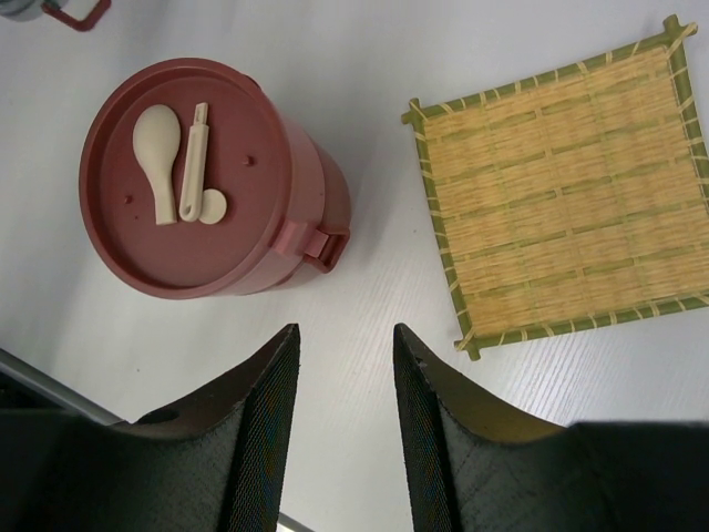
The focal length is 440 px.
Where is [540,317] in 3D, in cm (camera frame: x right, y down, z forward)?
(15.3, 3.9, 35.6)

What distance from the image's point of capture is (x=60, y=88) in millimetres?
489

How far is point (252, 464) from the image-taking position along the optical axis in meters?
0.076

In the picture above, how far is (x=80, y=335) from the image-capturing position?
479mm

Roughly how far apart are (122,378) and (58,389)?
87mm

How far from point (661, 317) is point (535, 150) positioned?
6.59 inches

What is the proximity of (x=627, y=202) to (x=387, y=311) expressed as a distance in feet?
0.711

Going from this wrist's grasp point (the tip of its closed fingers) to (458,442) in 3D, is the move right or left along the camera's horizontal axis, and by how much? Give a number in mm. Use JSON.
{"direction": "right", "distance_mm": 19}

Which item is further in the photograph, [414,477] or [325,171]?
[325,171]

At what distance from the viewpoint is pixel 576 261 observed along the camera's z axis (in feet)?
1.159

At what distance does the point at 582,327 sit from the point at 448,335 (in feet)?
0.353

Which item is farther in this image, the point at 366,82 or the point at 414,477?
the point at 366,82

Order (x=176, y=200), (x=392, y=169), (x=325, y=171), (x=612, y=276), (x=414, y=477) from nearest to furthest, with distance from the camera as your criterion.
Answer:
(x=414, y=477) < (x=176, y=200) < (x=325, y=171) < (x=612, y=276) < (x=392, y=169)

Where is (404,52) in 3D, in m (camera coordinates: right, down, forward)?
(0.046, -0.198, 0.394)

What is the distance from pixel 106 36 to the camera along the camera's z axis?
475 mm

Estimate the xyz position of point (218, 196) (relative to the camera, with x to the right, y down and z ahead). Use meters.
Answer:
(-0.081, -0.043, 0.258)

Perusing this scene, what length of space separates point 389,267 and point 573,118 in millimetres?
197

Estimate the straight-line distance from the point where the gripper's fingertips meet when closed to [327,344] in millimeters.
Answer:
266

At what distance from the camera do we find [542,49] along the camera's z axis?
0.365 metres

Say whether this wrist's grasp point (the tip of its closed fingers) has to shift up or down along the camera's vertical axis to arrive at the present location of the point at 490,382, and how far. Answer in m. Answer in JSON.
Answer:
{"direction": "down", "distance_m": 0.077}

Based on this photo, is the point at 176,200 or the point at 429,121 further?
the point at 429,121

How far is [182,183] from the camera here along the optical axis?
267 millimetres

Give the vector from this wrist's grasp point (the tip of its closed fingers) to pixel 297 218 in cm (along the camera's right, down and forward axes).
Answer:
(-3.0, -5.1, 11.2)

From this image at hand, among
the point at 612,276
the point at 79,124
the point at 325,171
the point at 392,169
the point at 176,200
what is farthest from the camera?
the point at 79,124

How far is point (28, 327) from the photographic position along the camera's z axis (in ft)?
1.628

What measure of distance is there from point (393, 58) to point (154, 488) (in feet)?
1.367

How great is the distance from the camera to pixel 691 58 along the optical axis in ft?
1.109
